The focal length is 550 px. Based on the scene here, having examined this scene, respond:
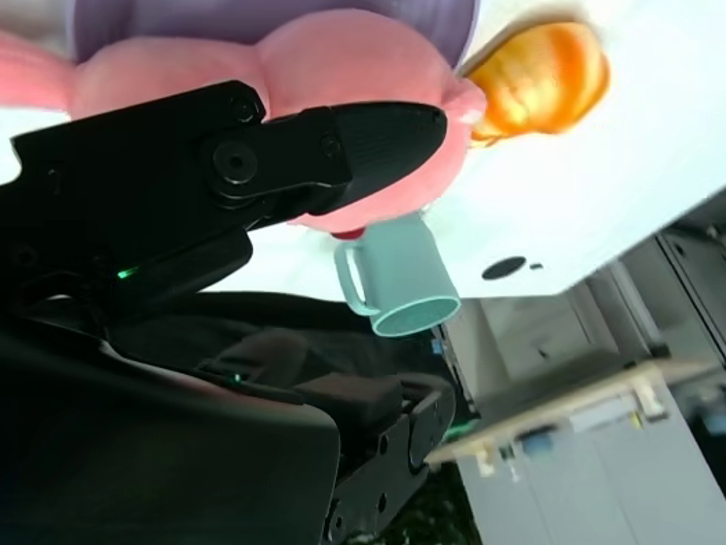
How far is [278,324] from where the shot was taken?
91.6 cm

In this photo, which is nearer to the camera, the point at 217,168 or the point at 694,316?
the point at 217,168

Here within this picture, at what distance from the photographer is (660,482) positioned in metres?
1.91

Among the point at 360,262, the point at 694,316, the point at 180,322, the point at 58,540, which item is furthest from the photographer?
the point at 694,316

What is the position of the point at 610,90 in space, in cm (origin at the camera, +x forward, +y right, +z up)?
(41.6, 18.7, 13.7)

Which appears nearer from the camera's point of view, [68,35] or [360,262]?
[68,35]

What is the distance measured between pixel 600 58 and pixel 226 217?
0.32 metres

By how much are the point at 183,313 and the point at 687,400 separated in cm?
192.2

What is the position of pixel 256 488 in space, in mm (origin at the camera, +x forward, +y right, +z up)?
(75, -15, -30)

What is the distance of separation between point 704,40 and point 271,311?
0.70m

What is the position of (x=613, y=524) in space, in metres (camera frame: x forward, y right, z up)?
(2.014, 0.941, -0.949)

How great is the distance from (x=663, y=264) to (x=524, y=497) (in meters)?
1.11

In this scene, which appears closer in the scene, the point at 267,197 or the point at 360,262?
the point at 267,197

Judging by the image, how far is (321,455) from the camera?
85mm

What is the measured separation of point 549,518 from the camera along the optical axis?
7.207 ft

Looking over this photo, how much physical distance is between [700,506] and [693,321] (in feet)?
2.17

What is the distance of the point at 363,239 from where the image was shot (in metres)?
0.46

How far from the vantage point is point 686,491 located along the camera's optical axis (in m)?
1.85

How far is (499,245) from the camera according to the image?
24.31 inches

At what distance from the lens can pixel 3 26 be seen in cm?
25.0

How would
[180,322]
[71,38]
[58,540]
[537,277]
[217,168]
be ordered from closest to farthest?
[58,540], [217,168], [71,38], [537,277], [180,322]

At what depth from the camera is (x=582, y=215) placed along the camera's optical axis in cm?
60.1
